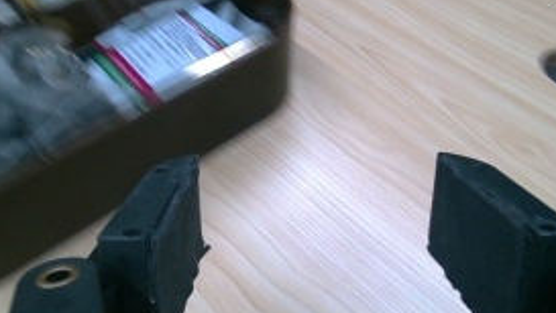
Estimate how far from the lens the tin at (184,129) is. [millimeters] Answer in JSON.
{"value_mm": 239}

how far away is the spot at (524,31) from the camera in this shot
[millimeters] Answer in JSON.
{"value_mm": 349}

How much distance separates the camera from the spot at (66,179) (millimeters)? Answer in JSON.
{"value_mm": 204}

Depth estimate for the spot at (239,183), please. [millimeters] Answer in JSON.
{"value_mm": 259}

